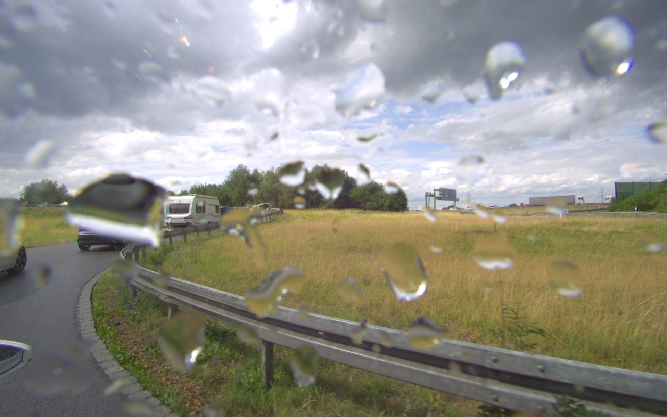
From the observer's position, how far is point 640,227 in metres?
25.0

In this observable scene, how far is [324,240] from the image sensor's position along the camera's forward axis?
61.8ft

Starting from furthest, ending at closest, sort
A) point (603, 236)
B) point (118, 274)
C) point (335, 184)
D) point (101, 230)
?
point (335, 184) → point (603, 236) → point (101, 230) → point (118, 274)

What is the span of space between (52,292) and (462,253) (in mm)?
16555

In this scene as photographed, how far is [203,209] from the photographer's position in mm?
26687

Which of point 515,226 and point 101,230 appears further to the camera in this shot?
point 515,226

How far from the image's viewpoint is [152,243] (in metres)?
13.6

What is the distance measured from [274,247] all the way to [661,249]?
1910 centimetres

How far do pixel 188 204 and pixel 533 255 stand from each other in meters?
22.4

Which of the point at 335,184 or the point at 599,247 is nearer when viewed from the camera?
the point at 599,247

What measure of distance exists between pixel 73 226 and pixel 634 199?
83.6 meters

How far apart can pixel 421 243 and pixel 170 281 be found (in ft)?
49.5

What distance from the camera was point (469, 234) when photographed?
23.3 meters

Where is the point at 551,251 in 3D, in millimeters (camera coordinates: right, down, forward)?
(11029, 1794, 17330)

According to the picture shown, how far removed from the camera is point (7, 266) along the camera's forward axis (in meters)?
8.21

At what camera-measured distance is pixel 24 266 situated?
9.30 metres

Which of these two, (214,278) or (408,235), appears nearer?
(214,278)

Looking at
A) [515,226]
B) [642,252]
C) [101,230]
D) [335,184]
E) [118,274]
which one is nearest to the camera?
[118,274]

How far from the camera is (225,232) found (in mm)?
21359

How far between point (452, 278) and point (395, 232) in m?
15.2

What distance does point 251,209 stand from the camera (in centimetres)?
6354

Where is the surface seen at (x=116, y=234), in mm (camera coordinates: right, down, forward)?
(-9058, 791, 14202)

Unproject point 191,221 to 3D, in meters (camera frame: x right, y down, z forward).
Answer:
(-10.49, 0.45, 25.05)
